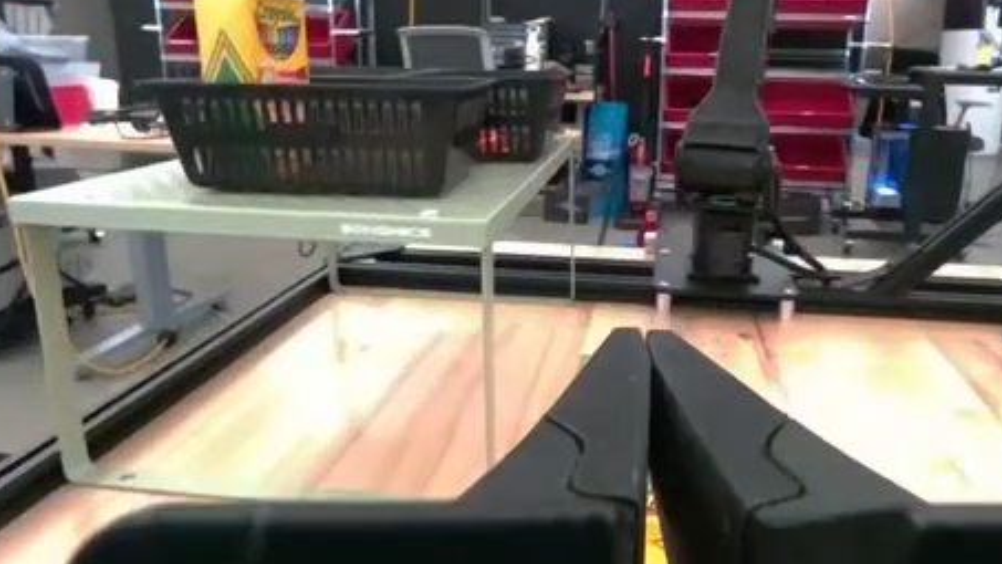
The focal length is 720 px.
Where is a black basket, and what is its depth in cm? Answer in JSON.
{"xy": [361, 133], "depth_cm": 33.7}
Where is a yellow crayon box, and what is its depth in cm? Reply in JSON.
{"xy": [253, 38], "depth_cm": 34.9}
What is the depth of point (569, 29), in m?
3.70
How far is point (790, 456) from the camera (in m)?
0.07
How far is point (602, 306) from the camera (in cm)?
64.3
